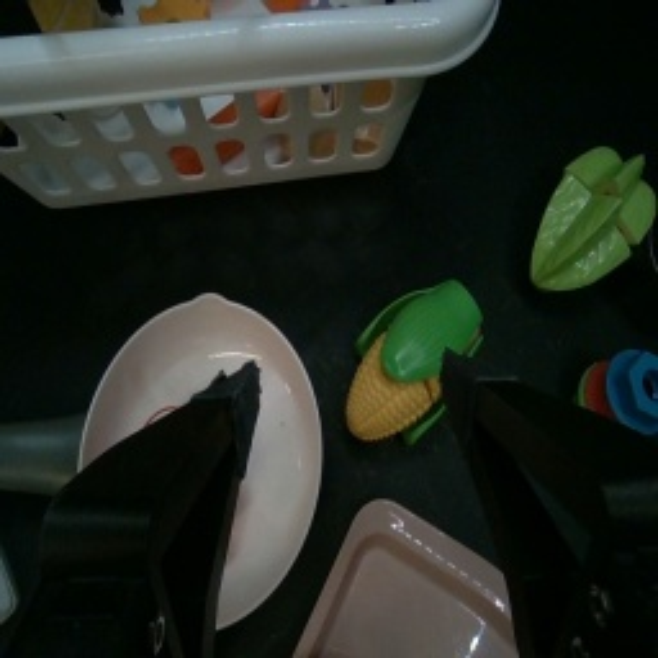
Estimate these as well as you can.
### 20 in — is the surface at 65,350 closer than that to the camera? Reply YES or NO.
YES

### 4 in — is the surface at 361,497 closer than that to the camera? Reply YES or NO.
NO

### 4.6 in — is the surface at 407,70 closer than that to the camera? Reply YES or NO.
NO

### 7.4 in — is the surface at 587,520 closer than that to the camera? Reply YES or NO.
YES

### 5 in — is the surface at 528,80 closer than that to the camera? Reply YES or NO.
NO

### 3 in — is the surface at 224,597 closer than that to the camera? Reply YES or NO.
NO

